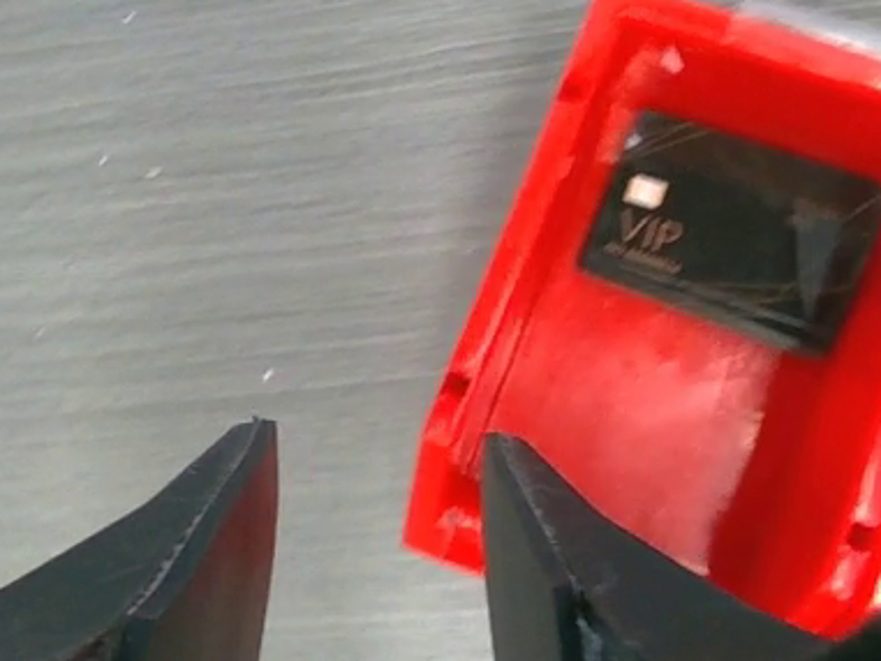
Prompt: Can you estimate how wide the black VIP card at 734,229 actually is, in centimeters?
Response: approximately 5.9 cm

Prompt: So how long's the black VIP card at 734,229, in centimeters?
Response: approximately 8.7 cm

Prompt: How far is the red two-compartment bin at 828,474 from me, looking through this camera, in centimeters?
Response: approximately 29.3 cm

